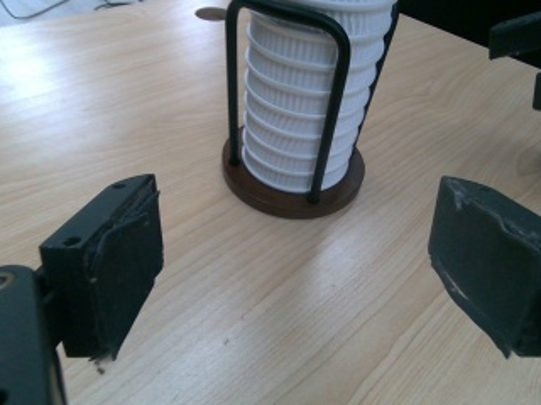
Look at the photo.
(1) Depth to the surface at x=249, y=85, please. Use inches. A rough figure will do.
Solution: 9 inches.
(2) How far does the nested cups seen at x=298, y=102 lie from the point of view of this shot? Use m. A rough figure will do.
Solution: 0.20 meters.
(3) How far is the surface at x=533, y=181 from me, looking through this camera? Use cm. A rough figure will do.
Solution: 30 centimeters.
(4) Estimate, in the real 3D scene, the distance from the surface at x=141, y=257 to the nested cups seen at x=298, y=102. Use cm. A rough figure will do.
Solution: 14 centimeters.
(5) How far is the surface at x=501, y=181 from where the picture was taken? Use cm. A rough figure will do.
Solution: 30 centimeters.
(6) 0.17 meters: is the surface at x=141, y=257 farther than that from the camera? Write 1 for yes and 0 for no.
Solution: 0
